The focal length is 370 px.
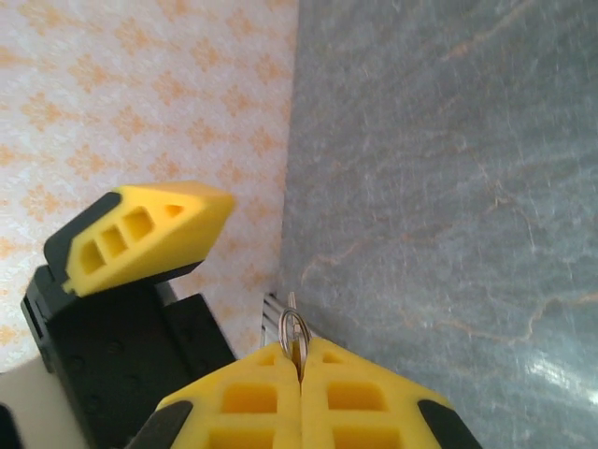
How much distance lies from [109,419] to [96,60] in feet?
2.057

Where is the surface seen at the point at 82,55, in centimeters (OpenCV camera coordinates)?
(-35.3, -26.5, 57.9)

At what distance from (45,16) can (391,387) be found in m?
0.718

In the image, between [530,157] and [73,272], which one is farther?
[530,157]

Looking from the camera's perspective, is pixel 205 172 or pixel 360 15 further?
pixel 205 172

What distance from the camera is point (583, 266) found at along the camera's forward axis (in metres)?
0.274

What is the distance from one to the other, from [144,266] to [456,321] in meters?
0.331

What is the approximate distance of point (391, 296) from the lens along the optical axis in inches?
17.86

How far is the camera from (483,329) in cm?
34.5

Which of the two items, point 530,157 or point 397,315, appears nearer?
point 530,157

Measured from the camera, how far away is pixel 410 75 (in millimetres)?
431

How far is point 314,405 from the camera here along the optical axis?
0.063 m

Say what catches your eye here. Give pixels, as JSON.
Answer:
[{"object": "small metal ring", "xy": [294, 329]}]

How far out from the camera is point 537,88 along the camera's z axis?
0.999 ft

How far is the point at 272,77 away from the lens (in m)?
0.735

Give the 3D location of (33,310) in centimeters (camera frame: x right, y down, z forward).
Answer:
(-10.8, 3.5, 14.5)

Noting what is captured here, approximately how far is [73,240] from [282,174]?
65.7cm

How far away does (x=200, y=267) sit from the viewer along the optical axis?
0.718 meters
